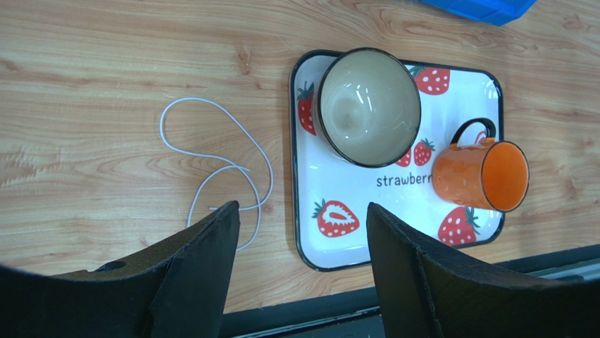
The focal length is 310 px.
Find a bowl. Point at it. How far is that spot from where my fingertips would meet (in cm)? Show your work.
Where the fingertips would meet: at (302, 209), depth ~ 14.9 cm
Bowl: at (366, 105), depth ~ 37.8 cm
Ahead = object depth - fingertip depth = 37.8 - 14.9 = 22.9 cm
Right of the fingertips ~ 7.8 cm
Down from the fingertips ~ -10.0 cm
Total distance = sqrt(ahead**2 + right**2 + down**2) = sqrt(22.9**2 + 7.8**2 + (-10.0)**2) = 26.2 cm
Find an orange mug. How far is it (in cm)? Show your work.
Location: (479, 172)
Edge pixels: (451, 144), (516, 207)
Span in pixels = sqrt((516 - 451)**2 + (207 - 144)**2) = 91 px
True span ~ 11.5 cm
Distance = focal length * true span / span in pixels = 310 * 11.5 / 91 = 39.2 cm
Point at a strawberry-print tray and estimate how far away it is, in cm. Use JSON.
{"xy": [486, 84], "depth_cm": 47.1}
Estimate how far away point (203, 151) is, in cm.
32.9
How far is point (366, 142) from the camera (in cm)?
37.1
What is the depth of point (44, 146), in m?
0.277
